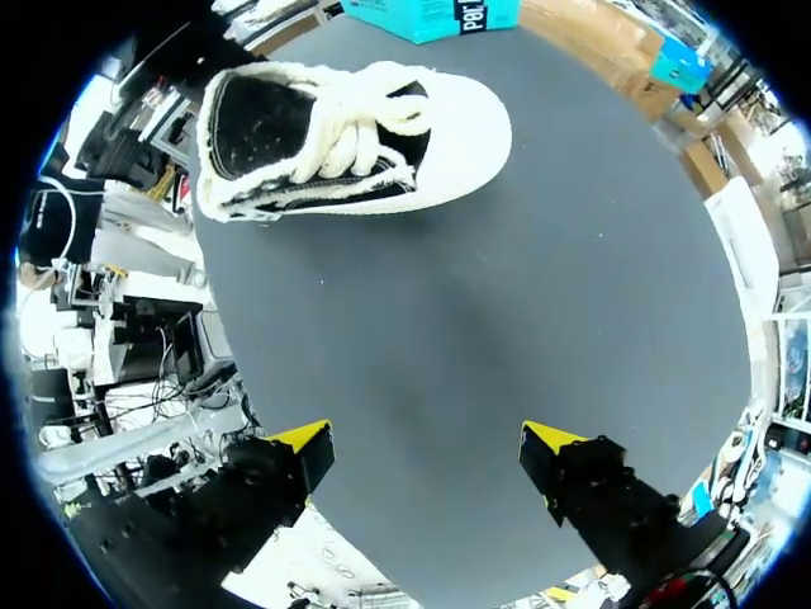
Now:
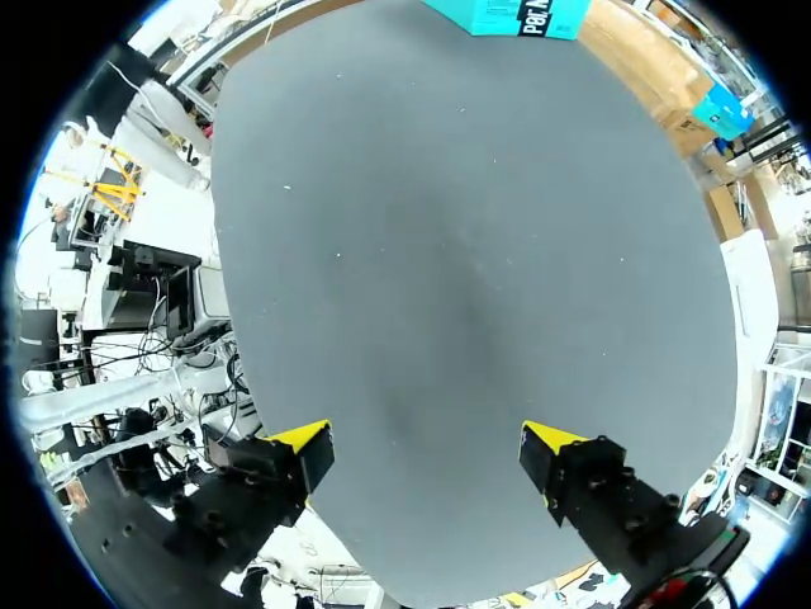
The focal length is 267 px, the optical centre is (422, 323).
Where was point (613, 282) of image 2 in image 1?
[602, 260]
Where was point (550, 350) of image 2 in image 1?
[548, 340]
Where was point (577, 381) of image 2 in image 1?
[581, 366]
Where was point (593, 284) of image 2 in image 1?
[582, 266]
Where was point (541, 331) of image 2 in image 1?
[536, 323]
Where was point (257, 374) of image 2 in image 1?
[266, 407]
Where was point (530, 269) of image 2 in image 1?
[514, 263]
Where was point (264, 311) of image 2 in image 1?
[263, 345]
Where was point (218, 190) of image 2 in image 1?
[203, 237]
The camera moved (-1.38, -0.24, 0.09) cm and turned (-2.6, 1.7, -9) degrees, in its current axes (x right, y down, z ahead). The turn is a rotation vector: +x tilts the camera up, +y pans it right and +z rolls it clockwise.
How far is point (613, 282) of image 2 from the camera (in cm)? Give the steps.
Same point in image 1: (602, 260)
Lens distortion: too large to triangulate
Estimated depth ≈ 22.1 cm
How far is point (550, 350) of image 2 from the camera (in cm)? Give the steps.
Same point in image 1: (548, 340)
Lens distortion: too large to triangulate
Estimated depth ≈ 22.8 cm
